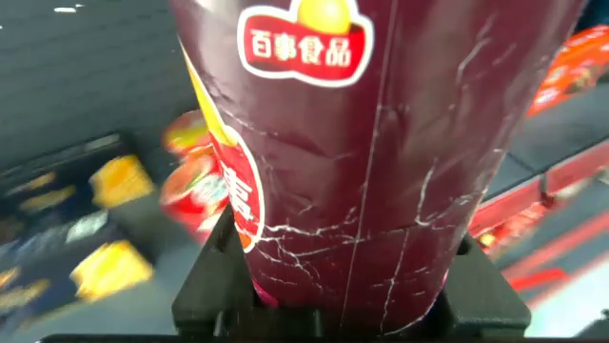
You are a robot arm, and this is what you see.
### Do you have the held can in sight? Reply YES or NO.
YES.

